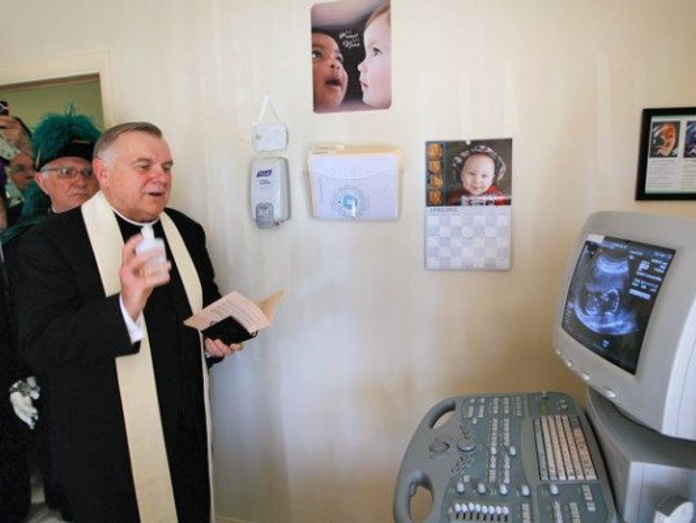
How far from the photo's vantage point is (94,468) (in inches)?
52.2

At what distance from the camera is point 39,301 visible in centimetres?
123

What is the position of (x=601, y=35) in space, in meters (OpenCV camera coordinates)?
(0.73, -0.65, 1.33)

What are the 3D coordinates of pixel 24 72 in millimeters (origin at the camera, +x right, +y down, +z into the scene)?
(-1400, -816, 2037)

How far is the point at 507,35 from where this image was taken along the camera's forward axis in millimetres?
1408

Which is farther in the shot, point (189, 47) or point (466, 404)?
point (189, 47)

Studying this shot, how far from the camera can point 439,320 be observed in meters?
1.59

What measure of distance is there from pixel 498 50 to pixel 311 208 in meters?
0.80

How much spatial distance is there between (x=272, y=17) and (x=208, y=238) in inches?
33.5

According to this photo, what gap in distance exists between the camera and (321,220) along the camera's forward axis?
1692 mm

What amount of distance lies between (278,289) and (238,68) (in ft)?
2.73

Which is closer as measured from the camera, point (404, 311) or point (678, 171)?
point (678, 171)

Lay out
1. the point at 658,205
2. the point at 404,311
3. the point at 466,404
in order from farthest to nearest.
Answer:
1. the point at 404,311
2. the point at 658,205
3. the point at 466,404

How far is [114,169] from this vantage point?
1327mm

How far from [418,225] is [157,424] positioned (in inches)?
40.3

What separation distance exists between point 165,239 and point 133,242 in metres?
0.40

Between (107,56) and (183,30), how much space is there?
0.37 metres

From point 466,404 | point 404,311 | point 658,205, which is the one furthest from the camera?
point 404,311

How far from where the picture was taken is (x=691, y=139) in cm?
127

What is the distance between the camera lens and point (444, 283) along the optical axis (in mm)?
1572

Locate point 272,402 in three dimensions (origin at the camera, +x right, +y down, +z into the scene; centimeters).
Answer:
(-30, 56, 186)

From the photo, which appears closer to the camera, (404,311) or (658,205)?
(658,205)

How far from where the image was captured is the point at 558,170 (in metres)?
1.41
